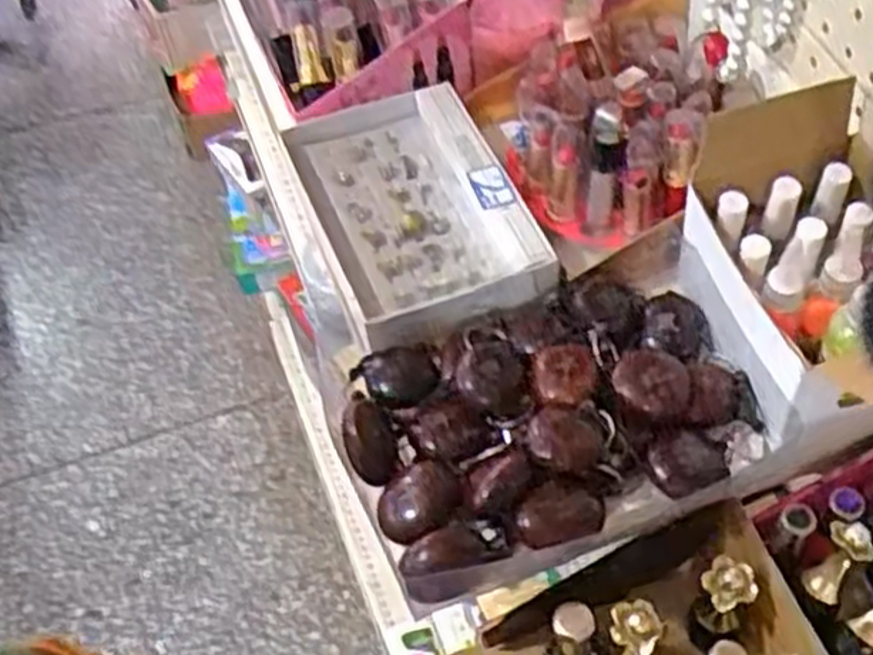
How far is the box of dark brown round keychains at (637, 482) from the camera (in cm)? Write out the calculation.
Endpoints: (361, 499), (766, 317)
True span ≈ 24.8 cm
Span in pixels = √((766 − 361)² + (499 − 317)²) = 444 px
Focal length ≈ 1000 px
Depth = focal length × true span / span in pixels = 1000 × 24.8 / 444 = 55.9 cm
